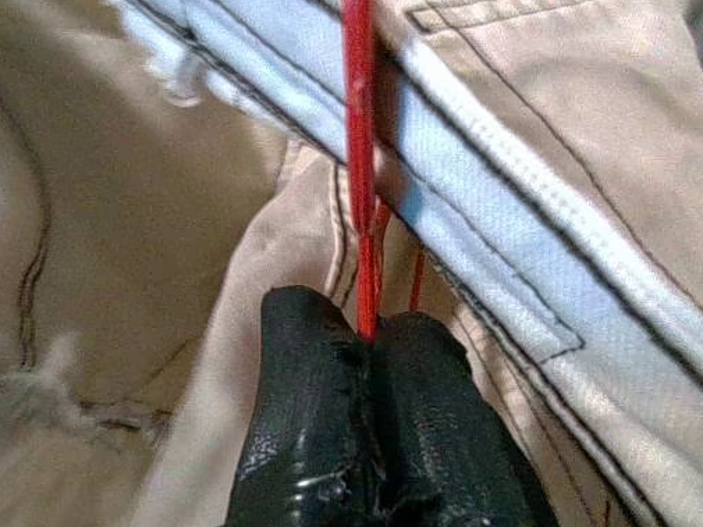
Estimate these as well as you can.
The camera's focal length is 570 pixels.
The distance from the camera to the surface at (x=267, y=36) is 9.2cm.
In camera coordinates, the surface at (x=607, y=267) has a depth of 7.0cm.
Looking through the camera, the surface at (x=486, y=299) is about 8.9cm away.
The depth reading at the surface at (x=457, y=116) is 7.3cm.
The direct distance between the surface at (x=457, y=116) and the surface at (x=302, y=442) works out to 4.4cm.
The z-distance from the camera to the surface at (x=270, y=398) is 6.8cm.
